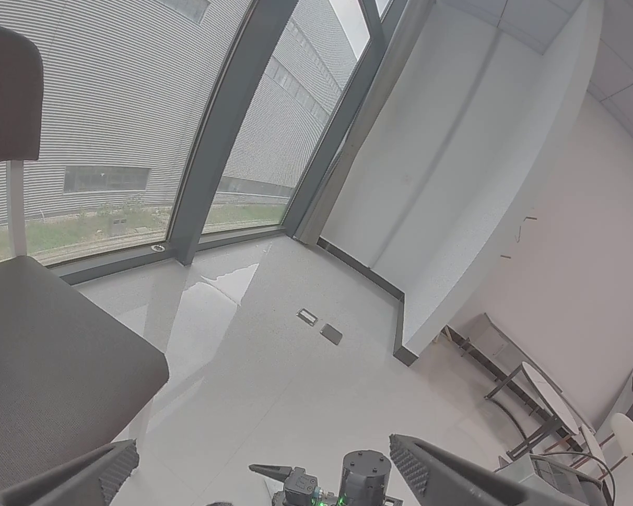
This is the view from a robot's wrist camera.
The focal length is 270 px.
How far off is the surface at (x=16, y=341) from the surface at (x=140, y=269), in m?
1.03 m.

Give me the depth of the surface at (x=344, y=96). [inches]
93 in.

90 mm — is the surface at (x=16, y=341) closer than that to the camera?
No.

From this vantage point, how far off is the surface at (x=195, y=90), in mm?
1021 mm.

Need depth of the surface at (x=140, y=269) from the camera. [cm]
109 cm.

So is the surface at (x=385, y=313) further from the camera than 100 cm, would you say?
Yes.

